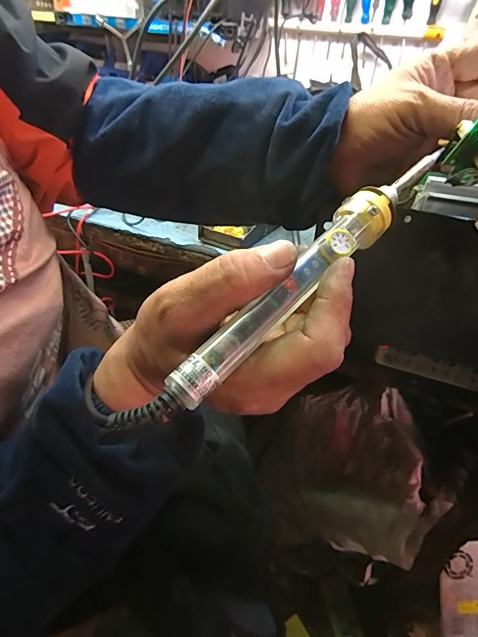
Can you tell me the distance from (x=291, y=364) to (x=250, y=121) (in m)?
0.212

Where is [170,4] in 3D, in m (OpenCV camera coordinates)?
(-0.155, -0.710, 0.857)

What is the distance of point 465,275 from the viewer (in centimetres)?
29.9

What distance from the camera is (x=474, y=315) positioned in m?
0.316

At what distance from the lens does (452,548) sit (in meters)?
0.738

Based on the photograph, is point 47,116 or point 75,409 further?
point 47,116

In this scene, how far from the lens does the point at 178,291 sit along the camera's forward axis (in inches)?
6.94

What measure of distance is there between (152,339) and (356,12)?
1.130 meters

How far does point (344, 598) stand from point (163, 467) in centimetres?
87.0

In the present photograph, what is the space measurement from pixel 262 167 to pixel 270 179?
0.011 metres

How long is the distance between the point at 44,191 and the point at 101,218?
210 millimetres

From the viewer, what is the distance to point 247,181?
0.996 ft

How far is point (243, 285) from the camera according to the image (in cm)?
16.5

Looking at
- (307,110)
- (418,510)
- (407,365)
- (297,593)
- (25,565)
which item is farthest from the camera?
(297,593)

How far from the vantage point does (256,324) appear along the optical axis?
177 millimetres

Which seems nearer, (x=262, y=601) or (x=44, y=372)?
(x=44, y=372)

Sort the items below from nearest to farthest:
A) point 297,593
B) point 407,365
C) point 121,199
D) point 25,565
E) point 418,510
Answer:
1. point 25,565
2. point 121,199
3. point 407,365
4. point 418,510
5. point 297,593

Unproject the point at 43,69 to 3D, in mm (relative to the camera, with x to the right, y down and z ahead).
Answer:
(-150, -191, 290)

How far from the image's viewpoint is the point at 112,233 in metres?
0.543

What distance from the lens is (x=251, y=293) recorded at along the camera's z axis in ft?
0.553

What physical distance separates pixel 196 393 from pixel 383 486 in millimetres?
760

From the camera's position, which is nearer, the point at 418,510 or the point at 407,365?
the point at 407,365

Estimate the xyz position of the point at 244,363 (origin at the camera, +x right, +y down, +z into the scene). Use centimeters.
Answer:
(0.2, 2.1, 17.5)
